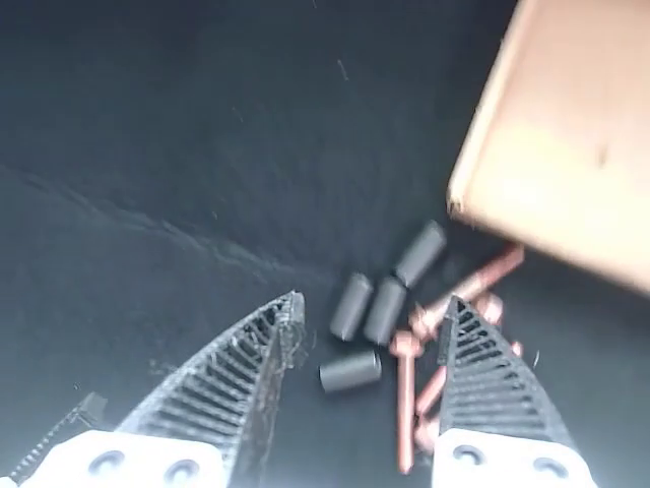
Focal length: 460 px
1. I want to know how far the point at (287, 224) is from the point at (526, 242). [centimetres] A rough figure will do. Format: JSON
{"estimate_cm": 15}
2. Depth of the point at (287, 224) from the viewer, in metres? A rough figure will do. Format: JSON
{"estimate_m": 0.31}
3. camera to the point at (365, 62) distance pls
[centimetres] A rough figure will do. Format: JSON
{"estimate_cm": 31}
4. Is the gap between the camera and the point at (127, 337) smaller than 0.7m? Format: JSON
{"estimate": true}
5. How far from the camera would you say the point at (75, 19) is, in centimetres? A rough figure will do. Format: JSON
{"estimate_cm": 37}
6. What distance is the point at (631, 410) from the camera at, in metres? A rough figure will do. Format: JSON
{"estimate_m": 0.25}
